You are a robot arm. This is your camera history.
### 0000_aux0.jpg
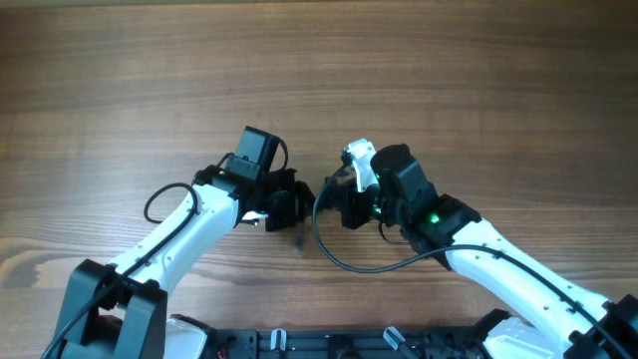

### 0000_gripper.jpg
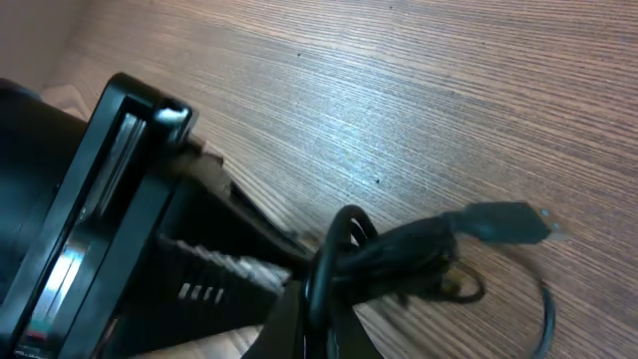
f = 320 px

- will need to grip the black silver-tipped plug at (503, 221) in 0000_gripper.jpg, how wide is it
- 23mm.
